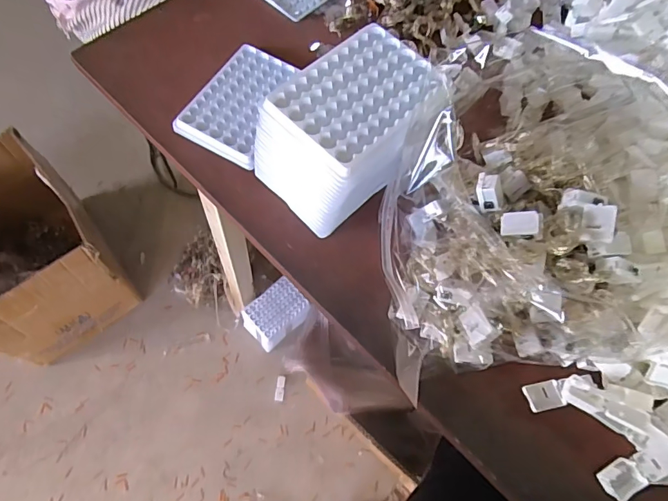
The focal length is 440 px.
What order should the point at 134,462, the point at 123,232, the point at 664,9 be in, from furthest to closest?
the point at 123,232
the point at 134,462
the point at 664,9

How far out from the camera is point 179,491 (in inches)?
35.86

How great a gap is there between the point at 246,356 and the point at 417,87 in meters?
0.84

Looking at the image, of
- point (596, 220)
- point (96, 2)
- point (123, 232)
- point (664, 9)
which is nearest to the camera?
point (596, 220)

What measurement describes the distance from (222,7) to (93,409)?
2.929 feet

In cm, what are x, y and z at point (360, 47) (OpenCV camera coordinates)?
(2.0, -16.4, 35.4)

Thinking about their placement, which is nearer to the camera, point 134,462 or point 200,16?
point 200,16

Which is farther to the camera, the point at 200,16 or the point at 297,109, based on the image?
the point at 200,16

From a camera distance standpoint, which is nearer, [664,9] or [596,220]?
[596,220]

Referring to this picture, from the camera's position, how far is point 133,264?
1.11 metres

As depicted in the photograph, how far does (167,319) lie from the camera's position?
104.6cm

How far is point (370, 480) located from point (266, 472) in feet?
0.74

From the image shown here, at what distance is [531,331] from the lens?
1.151 feet

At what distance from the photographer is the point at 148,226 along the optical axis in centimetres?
113.4

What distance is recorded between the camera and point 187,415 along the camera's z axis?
0.97m

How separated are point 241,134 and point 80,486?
904 mm

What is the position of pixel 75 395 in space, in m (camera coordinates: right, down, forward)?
(-0.594, 0.334, 0.954)

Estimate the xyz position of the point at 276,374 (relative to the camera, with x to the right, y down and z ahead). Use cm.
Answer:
(-13.8, 29.4, 102.5)

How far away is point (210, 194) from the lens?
0.40 m

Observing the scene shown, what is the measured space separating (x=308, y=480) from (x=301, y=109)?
873 mm

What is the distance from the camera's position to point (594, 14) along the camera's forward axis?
0.48m

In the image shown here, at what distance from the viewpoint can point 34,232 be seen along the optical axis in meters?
1.07

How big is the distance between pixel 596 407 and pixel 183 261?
0.95 metres
